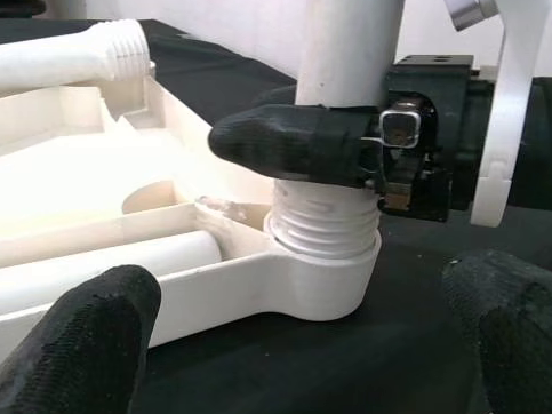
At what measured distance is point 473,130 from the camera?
0.487ft

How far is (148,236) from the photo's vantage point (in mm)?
204

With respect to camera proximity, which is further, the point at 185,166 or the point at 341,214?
the point at 185,166

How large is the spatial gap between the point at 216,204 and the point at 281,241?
0.039 m

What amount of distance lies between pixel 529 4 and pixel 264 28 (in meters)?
0.650

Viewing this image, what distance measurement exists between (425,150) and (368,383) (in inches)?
3.87

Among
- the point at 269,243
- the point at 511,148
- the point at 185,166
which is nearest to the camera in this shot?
the point at 511,148

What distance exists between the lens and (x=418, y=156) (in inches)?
5.94

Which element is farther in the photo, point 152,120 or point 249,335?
point 152,120

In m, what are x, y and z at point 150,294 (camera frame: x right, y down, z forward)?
(-0.025, 0.018, 0.094)

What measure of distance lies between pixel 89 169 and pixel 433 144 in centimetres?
23.1

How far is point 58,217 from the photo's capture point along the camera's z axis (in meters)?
0.234

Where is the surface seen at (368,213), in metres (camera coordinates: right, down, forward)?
(0.037, 0.003, 0.187)

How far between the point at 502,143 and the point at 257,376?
0.122 meters

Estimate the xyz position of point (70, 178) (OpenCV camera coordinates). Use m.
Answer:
(-0.128, -0.017, 0.290)

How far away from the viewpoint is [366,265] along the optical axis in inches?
8.01

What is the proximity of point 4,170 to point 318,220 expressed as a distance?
213 mm

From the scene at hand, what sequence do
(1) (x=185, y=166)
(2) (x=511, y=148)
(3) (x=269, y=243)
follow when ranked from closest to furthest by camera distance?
(2) (x=511, y=148) < (3) (x=269, y=243) < (1) (x=185, y=166)

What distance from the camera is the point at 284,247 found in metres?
0.199

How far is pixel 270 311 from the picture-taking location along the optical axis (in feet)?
0.643

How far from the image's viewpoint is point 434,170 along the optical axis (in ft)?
0.510

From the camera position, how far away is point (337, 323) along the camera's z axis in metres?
0.212
